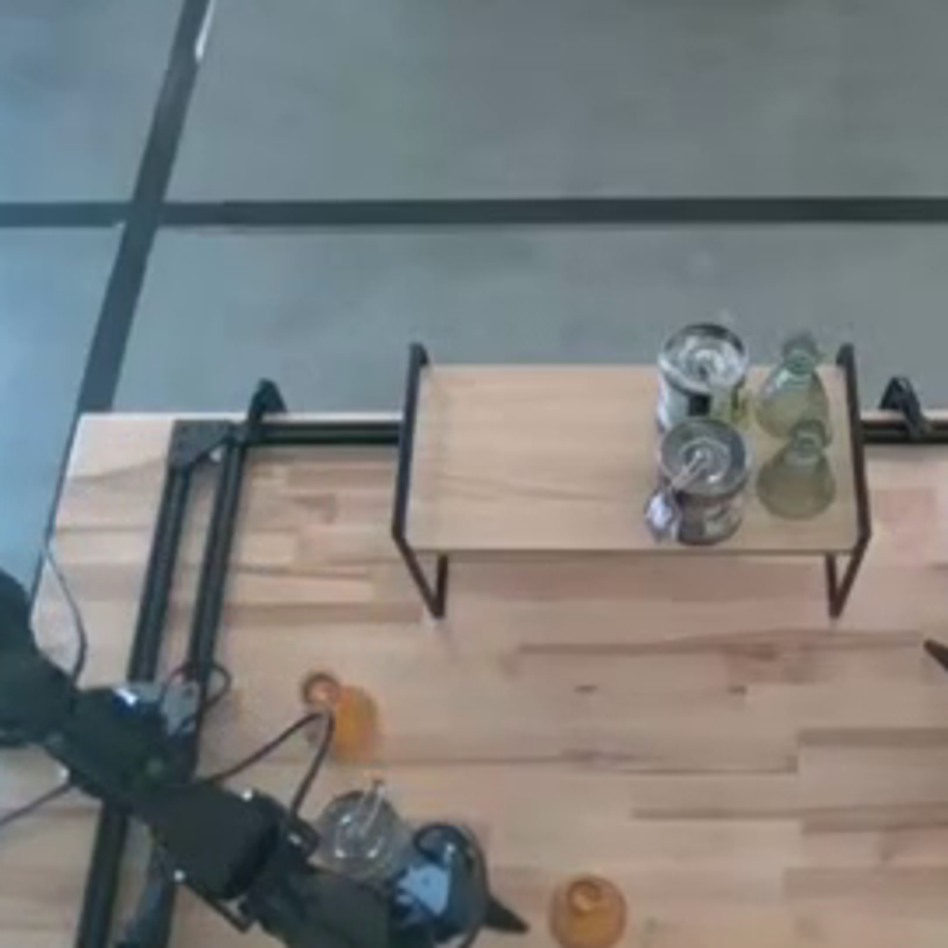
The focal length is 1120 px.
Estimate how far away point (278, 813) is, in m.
0.774
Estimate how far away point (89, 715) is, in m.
0.701
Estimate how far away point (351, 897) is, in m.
0.717
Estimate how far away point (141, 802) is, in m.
0.727
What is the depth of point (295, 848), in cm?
76.0
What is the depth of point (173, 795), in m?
0.739
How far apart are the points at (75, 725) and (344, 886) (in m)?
0.196
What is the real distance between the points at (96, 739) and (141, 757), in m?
0.031
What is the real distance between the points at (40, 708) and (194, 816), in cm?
12.4
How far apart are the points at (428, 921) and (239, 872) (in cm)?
13.3
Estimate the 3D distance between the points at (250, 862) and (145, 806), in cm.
8.2
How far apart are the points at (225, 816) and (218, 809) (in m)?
0.007
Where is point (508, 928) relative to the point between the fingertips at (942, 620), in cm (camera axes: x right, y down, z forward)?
-36.5, 24.3, -6.9
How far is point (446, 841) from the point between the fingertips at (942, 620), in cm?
45.7
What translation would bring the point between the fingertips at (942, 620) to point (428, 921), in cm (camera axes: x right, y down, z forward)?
-41.0, 20.2, -18.6
